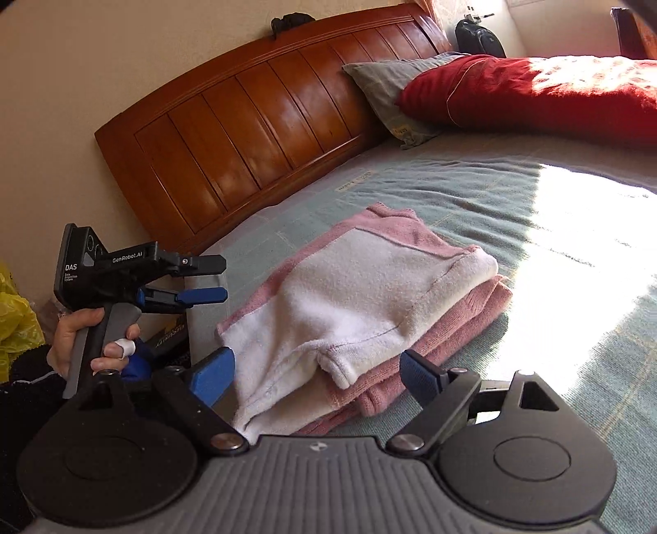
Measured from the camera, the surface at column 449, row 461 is 4.7 centimeters away.
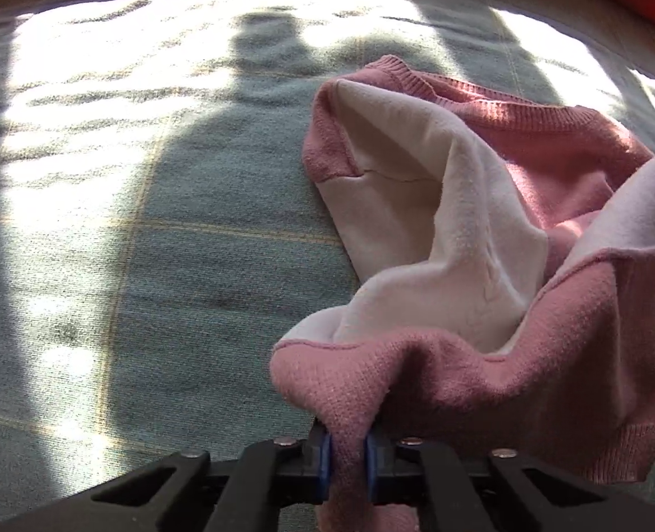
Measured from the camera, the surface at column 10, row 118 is 29.6 centimeters away.
